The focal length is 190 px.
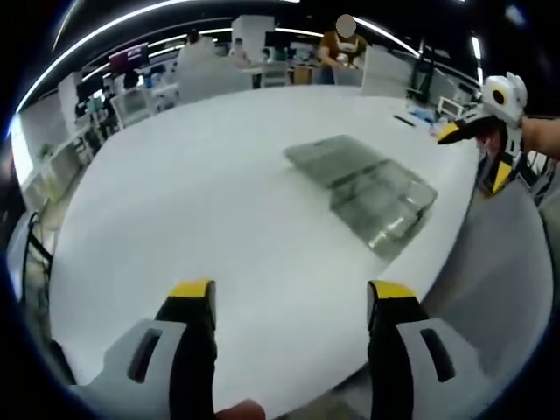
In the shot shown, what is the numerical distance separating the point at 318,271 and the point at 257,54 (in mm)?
4578

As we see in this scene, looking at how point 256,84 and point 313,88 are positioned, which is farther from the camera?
point 256,84

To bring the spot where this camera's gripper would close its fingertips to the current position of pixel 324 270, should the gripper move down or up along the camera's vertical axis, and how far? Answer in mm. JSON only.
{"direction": "down", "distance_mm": 28}

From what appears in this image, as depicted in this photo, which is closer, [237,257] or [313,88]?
[237,257]

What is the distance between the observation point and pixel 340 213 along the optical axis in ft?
0.889

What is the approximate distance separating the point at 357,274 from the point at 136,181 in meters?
0.479

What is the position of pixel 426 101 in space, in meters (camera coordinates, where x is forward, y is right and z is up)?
(1.459, 1.607, 1.197)

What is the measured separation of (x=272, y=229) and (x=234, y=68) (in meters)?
1.281

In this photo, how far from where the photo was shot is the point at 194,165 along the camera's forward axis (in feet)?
1.182

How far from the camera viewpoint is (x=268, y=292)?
0.616ft

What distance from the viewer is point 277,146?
1.362 feet

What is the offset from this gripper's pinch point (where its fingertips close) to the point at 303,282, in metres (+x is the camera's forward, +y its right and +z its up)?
(0.073, 0.019, -0.038)

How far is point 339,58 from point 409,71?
0.720 metres

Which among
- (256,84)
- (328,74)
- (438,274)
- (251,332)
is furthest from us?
(256,84)

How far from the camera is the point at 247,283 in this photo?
194 mm

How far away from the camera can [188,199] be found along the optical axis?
0.939 ft

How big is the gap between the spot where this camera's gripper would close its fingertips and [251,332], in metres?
0.092

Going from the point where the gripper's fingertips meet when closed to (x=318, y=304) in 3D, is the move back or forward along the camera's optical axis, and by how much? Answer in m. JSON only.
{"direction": "forward", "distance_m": 0.053}

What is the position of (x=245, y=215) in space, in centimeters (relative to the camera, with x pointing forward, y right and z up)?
(26.6, -6.2, -1.7)

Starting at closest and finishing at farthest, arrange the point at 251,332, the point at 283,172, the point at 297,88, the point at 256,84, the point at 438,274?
the point at 251,332
the point at 438,274
the point at 283,172
the point at 297,88
the point at 256,84

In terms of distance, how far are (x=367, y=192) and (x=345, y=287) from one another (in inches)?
5.60

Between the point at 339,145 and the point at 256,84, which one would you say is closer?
the point at 339,145

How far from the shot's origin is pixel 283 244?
23.4cm

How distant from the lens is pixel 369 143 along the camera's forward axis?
1.489 feet

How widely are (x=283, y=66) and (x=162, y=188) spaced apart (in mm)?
3011

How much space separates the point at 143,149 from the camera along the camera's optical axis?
1.461 feet

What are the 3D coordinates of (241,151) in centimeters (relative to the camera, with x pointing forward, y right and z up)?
(39.9, -10.4, 11.8)
